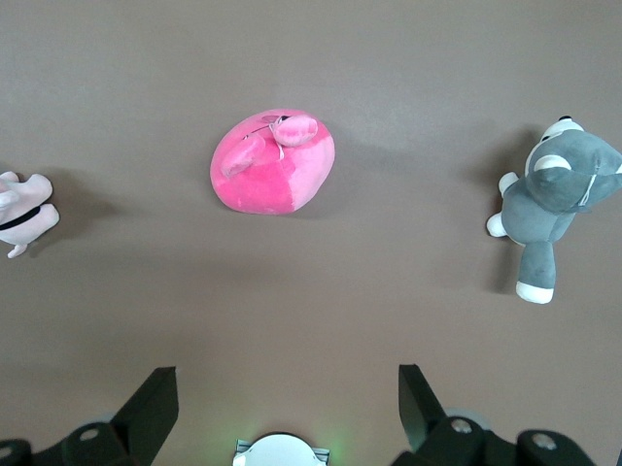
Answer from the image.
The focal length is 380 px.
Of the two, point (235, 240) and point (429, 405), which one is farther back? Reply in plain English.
Point (235, 240), I'd say.
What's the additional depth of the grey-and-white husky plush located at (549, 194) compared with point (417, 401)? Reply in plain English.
Something like 15.6 in.
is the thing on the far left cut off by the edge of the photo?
yes, it's partly cut off
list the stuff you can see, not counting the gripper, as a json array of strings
["pale pink-and-white plush with a black band", "round bright pink plush", "grey-and-white dog plush"]
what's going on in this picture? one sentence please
three soft toys are spread out on a plain greyish-brown surface, with a gripper's black fingers poking in at the bottom.
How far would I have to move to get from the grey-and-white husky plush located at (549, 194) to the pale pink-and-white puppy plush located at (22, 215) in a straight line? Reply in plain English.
Straight line: 31.1 in.
